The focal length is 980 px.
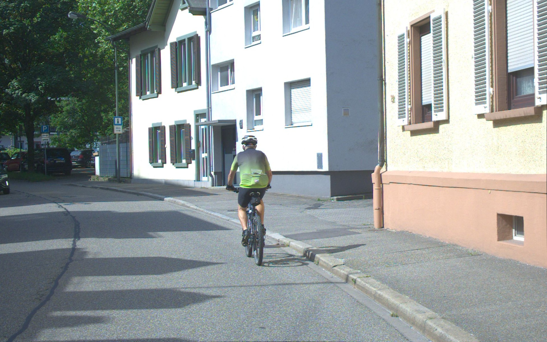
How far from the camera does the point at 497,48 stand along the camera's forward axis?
11771 millimetres

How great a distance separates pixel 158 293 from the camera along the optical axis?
10.7 metres

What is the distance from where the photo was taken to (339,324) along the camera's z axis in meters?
8.90

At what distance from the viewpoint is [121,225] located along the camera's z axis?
66.6ft

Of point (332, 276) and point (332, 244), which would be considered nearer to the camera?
point (332, 276)

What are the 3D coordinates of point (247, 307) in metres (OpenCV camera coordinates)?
(-0.24, 1.39, 9.80)

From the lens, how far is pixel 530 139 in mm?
10966

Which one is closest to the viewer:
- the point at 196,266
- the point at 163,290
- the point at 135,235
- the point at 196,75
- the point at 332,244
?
the point at 163,290

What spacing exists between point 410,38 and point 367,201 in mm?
12257

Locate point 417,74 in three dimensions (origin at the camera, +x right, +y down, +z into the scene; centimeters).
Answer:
(227, -144, 1519)

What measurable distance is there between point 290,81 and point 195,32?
900cm

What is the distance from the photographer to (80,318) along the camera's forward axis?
9121 mm

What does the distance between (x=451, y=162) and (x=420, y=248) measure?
4.26 ft

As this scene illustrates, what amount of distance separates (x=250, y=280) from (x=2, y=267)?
12.8 feet

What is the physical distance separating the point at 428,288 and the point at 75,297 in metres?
3.75

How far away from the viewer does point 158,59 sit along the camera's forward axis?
138ft

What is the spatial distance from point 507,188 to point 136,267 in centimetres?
501

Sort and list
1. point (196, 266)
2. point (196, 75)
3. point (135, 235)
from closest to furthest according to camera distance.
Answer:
1. point (196, 266)
2. point (135, 235)
3. point (196, 75)

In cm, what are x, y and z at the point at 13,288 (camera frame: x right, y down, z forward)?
(-303, 140, 1144)

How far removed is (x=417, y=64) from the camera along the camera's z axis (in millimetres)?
15195

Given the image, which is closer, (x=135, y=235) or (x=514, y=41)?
(x=514, y=41)

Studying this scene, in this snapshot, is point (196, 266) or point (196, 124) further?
point (196, 124)

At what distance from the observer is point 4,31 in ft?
172
